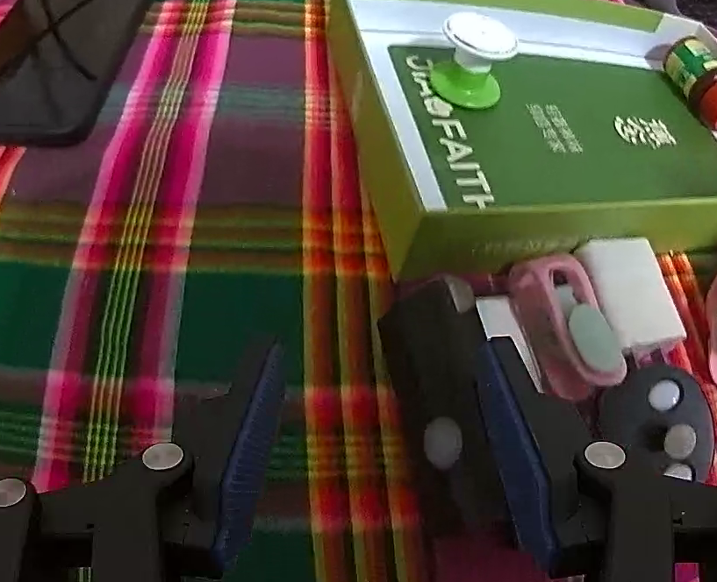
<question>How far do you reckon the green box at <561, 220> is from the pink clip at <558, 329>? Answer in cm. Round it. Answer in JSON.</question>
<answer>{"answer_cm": 3}</answer>
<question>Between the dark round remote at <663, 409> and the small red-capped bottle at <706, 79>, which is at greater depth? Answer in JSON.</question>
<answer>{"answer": "small red-capped bottle"}</answer>
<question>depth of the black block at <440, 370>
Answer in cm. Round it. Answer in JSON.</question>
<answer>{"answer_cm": 13}</answer>
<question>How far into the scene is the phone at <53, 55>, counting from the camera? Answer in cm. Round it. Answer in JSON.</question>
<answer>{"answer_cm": 19}</answer>
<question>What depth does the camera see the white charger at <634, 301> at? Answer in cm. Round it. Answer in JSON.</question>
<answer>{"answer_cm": 16}</answer>
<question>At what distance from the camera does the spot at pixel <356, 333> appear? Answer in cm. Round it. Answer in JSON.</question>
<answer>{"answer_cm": 16}</answer>
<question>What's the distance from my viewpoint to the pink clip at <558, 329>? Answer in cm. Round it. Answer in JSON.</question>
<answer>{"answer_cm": 15}</answer>
